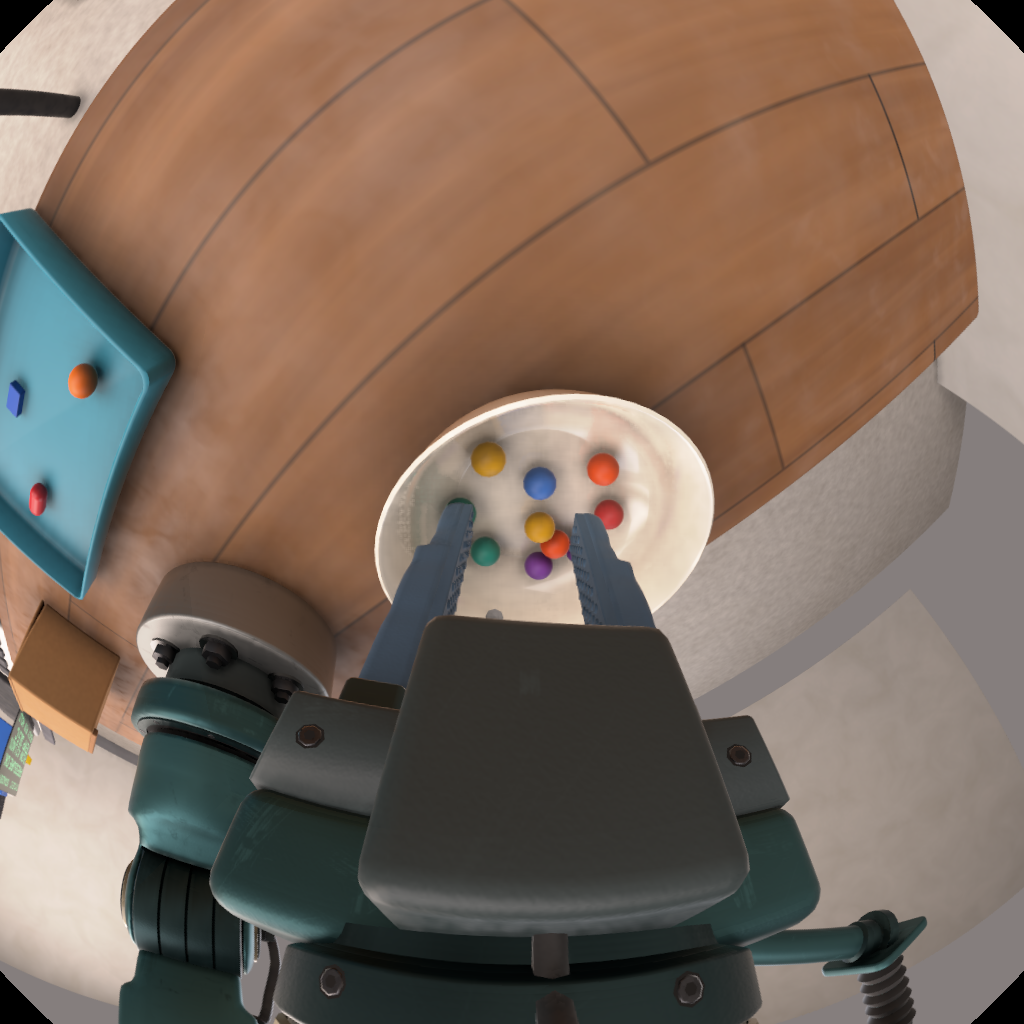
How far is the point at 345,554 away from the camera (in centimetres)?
22.3

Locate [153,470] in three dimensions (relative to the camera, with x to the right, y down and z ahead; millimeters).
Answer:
(-198, -23, 168)

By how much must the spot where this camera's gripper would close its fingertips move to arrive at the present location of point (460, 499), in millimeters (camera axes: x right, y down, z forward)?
(-29, -12, 26)

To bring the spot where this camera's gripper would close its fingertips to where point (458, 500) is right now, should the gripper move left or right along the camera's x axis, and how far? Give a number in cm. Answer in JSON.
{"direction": "left", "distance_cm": 2.9}

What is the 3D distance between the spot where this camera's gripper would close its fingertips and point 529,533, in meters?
0.039

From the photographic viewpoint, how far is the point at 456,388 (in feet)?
0.573

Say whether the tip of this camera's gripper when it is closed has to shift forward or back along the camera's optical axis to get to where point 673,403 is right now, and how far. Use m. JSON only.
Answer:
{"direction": "forward", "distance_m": 0.024}

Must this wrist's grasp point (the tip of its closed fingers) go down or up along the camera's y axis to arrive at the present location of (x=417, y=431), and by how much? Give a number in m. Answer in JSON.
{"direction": "up", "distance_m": 0.043}

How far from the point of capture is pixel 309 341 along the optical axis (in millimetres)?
150

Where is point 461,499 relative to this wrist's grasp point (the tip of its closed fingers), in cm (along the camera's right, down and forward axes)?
(-2.8, -1.2, 2.6)

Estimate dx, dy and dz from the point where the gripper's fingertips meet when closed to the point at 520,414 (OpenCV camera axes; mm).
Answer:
(-1, -47, 4)

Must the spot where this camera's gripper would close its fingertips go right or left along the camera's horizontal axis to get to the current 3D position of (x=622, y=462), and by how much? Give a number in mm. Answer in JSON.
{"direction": "right", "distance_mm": 50}

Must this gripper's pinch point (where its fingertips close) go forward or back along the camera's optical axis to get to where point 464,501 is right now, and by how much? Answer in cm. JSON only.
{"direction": "forward", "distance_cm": 2.5}

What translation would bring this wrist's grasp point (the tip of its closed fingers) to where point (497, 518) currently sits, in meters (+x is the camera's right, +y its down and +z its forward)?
(-0.012, -0.003, 0.045)

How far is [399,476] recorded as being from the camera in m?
0.197

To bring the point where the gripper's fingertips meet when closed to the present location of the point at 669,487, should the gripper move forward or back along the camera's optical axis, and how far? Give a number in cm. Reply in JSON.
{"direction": "forward", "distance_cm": 2.2}

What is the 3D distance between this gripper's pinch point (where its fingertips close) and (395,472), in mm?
71
